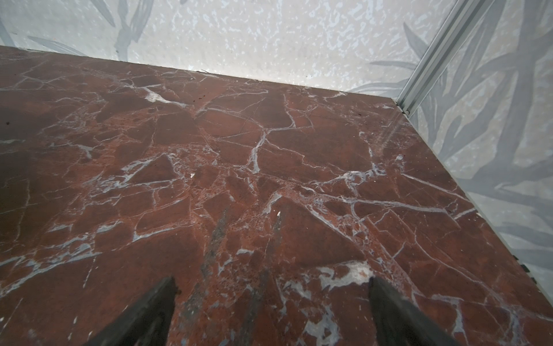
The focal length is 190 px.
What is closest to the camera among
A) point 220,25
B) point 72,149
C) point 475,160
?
point 72,149

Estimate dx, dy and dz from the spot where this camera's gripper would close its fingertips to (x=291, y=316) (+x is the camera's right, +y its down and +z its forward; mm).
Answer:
(18, 49, 51)

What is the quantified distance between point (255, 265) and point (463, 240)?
223 millimetres

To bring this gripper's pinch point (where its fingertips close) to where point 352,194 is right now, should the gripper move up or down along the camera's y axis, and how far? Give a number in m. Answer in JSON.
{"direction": "up", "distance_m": 0.027}

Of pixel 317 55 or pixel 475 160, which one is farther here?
pixel 317 55

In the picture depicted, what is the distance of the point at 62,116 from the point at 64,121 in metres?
0.011

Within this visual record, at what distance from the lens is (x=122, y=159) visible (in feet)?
0.711

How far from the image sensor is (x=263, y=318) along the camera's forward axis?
0.465 ft

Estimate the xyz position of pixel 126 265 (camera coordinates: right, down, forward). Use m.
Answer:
(-0.111, 0.067, 0.152)

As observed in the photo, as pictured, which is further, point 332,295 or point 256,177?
point 256,177

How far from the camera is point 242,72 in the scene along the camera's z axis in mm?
409

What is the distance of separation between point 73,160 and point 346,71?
1.511ft

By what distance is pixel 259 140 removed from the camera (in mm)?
267

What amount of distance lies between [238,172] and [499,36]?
0.423 m

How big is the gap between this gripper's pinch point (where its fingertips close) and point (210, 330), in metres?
0.075

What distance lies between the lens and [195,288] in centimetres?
14.8

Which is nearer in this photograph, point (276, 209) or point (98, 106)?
point (276, 209)

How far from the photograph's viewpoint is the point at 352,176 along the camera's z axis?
0.810ft

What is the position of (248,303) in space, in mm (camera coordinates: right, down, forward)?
(-16, 91, 146)

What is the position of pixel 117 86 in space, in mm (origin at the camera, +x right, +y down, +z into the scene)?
(-238, -129, 306)

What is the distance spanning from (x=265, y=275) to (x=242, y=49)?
38.2 centimetres

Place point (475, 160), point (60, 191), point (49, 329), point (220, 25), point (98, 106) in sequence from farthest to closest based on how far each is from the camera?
1. point (220, 25)
2. point (475, 160)
3. point (98, 106)
4. point (60, 191)
5. point (49, 329)

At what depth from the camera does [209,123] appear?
276 mm

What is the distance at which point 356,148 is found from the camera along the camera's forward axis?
11.17 inches

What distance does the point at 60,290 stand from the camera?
0.137 metres

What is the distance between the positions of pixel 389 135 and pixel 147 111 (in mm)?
369

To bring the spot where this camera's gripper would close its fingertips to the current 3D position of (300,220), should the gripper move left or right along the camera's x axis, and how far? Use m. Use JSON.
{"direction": "right", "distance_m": 0.032}
